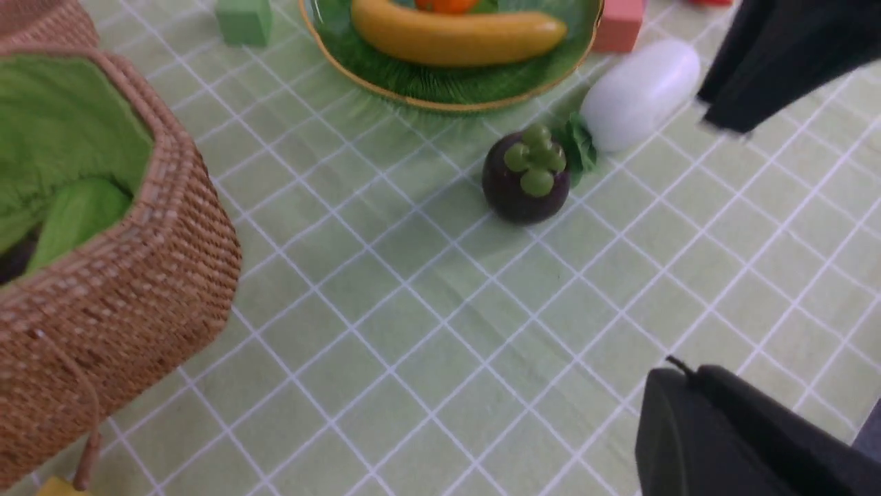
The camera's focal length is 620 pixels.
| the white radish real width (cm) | 5.8 |
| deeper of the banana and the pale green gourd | banana |
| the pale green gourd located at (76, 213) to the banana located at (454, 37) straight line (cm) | 29.2 |
